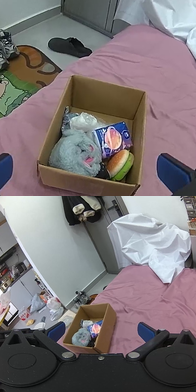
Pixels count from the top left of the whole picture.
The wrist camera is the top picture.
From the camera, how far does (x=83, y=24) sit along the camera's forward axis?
1.66 m

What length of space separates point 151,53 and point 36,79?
0.71m

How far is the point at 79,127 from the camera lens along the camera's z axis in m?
0.39

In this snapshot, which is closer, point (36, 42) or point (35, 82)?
point (35, 82)

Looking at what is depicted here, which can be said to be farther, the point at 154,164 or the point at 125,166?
the point at 154,164

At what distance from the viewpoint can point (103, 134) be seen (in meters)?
0.38

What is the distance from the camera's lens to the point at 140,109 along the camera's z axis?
1.431ft

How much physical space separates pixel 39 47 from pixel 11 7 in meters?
0.35

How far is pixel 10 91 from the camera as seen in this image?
108.9 cm

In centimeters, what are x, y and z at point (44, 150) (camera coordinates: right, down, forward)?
(-8.2, 8.2, 32.9)

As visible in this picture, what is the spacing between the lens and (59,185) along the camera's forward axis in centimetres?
33.6

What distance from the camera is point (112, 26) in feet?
4.99

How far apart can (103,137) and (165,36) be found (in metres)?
0.53

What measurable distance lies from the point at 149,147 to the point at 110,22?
1.25 m

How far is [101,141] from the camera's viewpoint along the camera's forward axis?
0.37 m

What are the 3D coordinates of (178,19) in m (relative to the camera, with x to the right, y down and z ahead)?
(0.312, -0.302, 0.773)

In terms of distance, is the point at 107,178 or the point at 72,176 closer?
the point at 72,176
